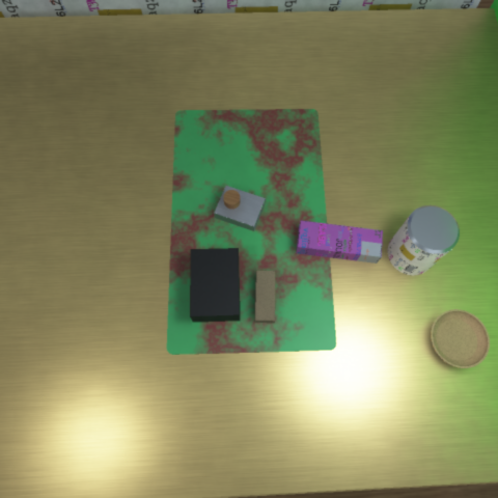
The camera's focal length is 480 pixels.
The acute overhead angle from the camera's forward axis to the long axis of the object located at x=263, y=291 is 2 deg.
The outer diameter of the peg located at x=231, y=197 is 0.03 m.
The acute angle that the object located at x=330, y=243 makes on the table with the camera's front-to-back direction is 82 deg.
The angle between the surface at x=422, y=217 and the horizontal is 0 deg.
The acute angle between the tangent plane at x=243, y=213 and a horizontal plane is 0 deg.
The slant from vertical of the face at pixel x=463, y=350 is 90 deg.
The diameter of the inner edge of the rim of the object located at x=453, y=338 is 0.08 m.
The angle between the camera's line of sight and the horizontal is 70 deg.
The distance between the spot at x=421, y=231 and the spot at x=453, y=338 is 0.18 m.
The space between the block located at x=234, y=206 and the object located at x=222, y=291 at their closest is 0.05 m.
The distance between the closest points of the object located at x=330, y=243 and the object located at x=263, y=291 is 0.05 m.
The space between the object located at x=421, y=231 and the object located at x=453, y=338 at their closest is 0.07 m.
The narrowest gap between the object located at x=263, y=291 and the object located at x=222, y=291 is 0.02 m.
